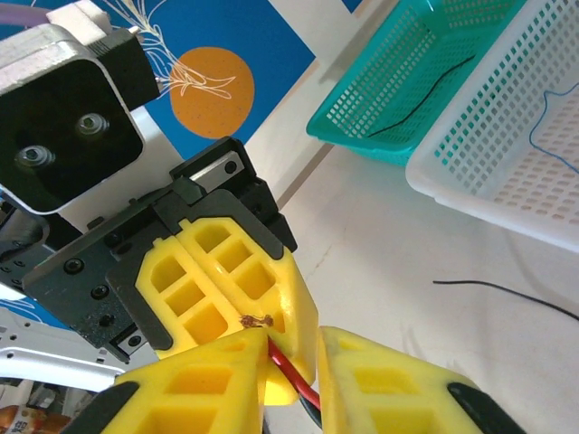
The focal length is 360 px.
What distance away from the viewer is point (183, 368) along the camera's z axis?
0.071 m

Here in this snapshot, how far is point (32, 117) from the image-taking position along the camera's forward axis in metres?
0.093

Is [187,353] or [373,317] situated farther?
[373,317]

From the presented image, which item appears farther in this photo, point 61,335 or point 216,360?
point 61,335

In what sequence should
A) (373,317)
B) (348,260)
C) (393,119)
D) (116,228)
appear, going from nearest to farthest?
(116,228), (373,317), (348,260), (393,119)

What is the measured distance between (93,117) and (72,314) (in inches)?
2.99

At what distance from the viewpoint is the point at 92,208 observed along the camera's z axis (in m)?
0.141

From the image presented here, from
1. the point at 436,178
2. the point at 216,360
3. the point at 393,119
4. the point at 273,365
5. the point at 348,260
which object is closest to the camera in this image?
the point at 216,360

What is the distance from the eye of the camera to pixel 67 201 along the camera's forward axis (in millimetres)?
115

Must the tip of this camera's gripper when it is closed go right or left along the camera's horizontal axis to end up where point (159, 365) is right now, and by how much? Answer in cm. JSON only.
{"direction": "left", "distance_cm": 2.7}

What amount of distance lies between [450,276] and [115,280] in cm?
37.7

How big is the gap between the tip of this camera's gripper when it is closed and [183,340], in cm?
3.3

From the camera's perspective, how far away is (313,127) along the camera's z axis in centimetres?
60.7

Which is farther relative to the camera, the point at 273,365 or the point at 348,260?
the point at 348,260

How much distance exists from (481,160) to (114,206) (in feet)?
1.320

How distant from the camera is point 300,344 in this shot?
0.100 metres

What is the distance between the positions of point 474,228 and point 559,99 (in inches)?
7.20

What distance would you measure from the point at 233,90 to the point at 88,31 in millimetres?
579

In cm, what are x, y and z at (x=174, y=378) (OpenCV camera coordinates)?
(-2.2, 3.1, 6.8)

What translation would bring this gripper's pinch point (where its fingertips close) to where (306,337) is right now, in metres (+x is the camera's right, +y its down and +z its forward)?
(0.004, 0.002, 0.010)

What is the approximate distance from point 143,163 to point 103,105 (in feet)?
0.138

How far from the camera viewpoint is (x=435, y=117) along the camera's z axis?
0.399 m

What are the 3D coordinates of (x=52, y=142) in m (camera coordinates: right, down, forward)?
(-0.067, -0.021, 0.101)

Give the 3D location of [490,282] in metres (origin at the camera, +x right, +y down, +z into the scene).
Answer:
(0.211, 0.068, 0.367)

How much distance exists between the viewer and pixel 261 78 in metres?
0.674

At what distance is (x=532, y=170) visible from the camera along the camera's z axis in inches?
15.56

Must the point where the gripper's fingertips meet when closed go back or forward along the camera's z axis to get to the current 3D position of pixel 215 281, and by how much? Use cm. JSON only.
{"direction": "forward", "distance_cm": 1.9}
